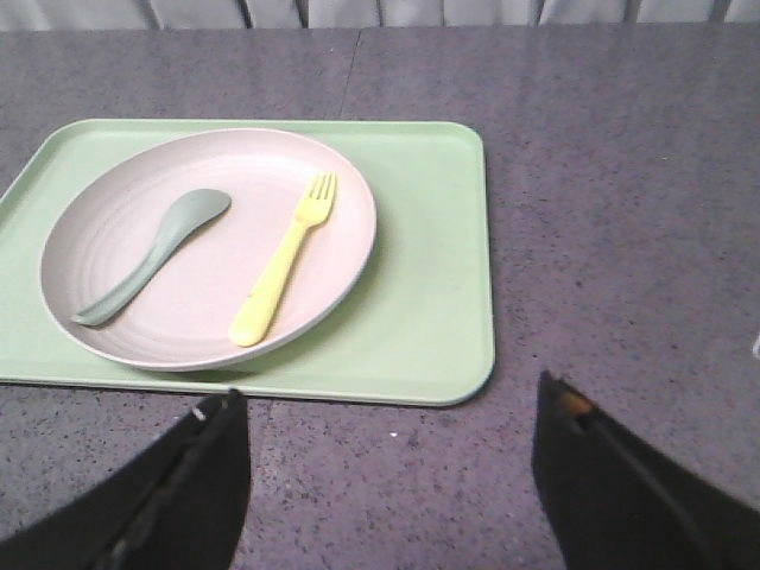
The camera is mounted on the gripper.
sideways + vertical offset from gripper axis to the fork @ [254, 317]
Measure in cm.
left 8.3, down 8.9
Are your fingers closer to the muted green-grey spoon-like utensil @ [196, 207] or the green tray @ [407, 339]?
green tray
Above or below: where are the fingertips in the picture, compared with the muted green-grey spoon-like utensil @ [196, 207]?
below
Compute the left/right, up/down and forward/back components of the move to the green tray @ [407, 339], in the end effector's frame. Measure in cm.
right 1.5, down 9.6, forward 22.8
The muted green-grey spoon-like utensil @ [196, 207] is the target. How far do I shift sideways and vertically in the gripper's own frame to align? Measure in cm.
left 13.8, down 3.6
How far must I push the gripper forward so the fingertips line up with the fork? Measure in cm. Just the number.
24.2
